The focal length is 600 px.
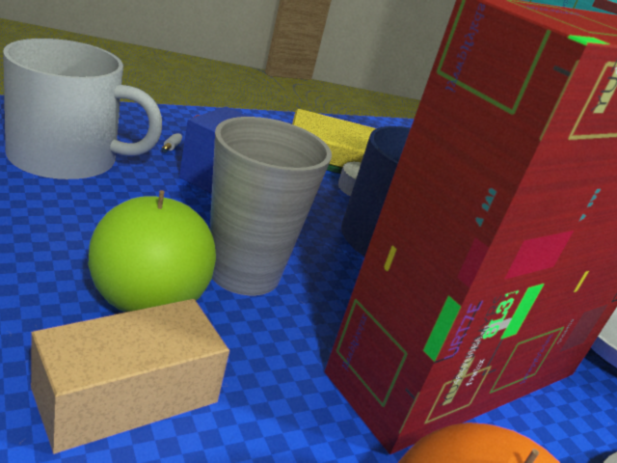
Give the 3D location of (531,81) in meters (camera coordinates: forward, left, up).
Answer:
(0.215, -0.079, 0.053)

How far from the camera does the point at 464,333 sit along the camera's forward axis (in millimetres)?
270

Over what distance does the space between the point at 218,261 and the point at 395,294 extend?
133mm

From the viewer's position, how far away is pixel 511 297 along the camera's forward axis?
0.276 meters

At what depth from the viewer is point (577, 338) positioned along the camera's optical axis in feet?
1.178

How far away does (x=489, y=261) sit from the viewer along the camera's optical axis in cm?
24.5

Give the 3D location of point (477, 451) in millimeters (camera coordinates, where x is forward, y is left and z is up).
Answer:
(224, -62, -81)

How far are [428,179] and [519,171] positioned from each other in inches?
1.76

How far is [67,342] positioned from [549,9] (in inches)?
9.87

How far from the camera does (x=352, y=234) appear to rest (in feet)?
1.517

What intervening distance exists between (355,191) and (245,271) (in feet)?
0.425

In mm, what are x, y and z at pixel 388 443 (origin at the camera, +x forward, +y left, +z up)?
(303, -40, -106)

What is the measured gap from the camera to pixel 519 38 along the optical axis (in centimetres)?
21.7

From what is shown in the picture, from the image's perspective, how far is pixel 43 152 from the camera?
0.432 meters

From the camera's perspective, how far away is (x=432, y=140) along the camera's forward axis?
25.5 centimetres

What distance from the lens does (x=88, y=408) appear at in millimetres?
253

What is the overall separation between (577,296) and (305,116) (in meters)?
0.344

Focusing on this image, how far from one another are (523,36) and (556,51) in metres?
0.015
